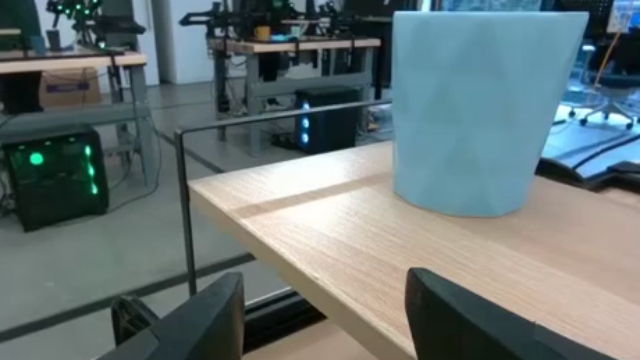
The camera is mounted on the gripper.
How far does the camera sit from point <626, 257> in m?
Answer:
0.21
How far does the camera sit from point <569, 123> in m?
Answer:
4.41
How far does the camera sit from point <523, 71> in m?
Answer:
0.21
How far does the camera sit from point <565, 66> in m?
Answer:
0.22
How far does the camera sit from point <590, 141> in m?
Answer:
3.82
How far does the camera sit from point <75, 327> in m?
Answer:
1.63
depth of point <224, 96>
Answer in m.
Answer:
3.49
